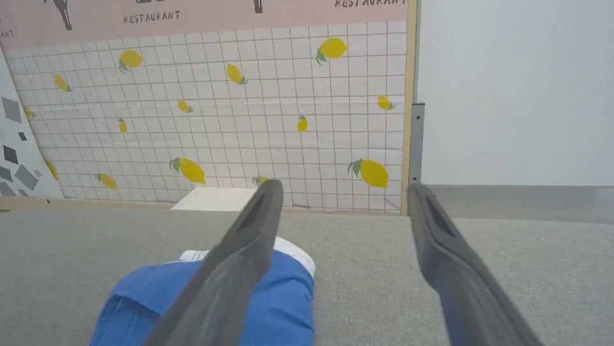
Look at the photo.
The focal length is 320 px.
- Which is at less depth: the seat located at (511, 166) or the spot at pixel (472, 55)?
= seat not visible
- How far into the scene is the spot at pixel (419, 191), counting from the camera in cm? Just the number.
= 9.6
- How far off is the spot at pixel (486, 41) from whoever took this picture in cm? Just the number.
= 83.7
